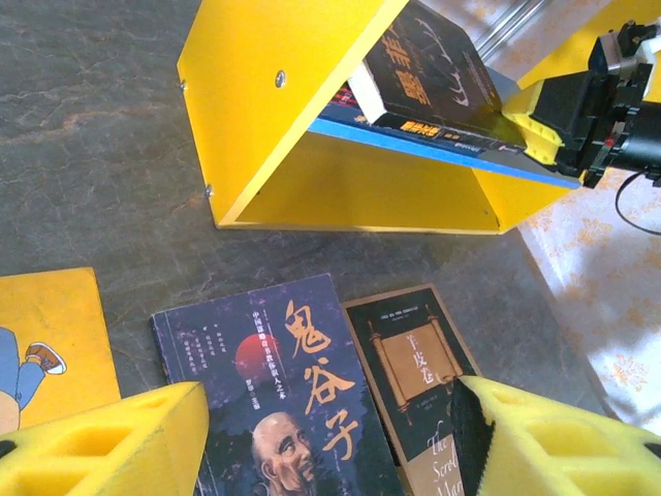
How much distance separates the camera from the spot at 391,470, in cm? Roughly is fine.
32 centimeters

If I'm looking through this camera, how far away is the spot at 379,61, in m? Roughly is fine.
0.26 meters

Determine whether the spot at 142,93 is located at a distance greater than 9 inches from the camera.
Yes

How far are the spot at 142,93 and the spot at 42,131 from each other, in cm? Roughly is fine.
10 centimeters

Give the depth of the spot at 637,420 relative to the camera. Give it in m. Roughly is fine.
0.63 meters

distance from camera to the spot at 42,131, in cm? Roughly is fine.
31 centimeters

